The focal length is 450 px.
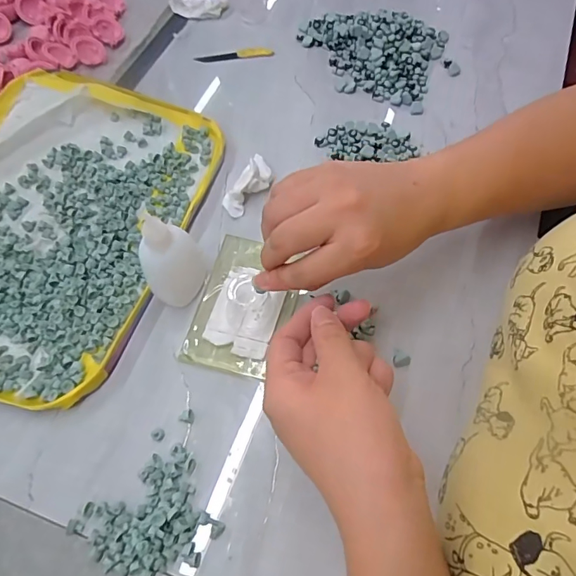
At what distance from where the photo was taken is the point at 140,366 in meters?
0.333

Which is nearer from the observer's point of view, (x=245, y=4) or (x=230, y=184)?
(x=230, y=184)

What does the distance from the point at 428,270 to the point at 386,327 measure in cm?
6.0

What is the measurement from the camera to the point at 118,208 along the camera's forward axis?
37.8 cm

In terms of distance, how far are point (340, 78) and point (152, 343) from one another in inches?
12.40

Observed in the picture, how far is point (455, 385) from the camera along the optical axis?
318 mm

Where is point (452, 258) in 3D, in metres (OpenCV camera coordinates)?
(0.132, -0.023, 0.355)

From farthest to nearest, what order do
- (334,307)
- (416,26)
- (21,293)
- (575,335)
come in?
(416,26) → (21,293) → (334,307) → (575,335)

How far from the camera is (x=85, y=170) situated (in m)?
0.396

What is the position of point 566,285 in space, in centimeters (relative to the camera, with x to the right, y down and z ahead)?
(14.8, -0.1, 23.2)

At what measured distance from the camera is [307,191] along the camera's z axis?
25.9cm

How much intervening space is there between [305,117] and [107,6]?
0.253m

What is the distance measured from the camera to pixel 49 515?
29.4 centimetres

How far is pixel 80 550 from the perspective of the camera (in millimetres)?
284

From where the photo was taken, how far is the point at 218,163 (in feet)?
1.330

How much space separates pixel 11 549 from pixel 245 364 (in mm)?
174

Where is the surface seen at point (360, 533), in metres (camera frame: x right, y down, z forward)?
(0.032, 0.105, 0.197)

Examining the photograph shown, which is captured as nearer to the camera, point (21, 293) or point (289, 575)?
point (289, 575)

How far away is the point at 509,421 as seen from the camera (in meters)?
0.231

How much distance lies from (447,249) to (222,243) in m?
0.182

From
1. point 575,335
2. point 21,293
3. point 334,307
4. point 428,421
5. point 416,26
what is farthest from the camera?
point 416,26

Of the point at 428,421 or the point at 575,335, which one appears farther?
the point at 428,421

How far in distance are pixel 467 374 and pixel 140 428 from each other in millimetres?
229
